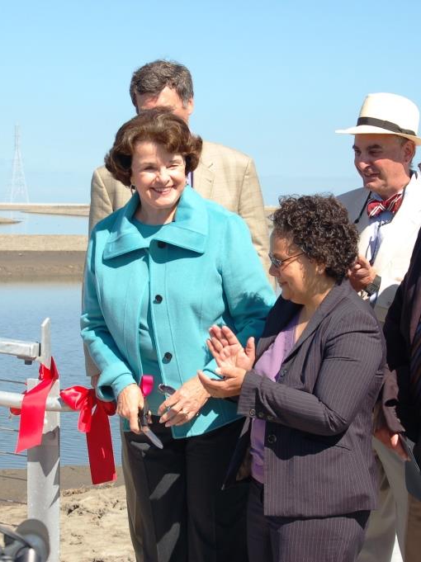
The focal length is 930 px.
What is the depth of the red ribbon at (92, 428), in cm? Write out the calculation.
Edge pixels: (77, 385), (113, 481)
Actual span ≈ 35.8 cm
Span in pixels = sqrt((113 - 77)^2 + (481 - 385)^2) = 103 px
Distance = focal length * actual span / span in pixels = 930 * 35.8 / 103 = 323.2 cm
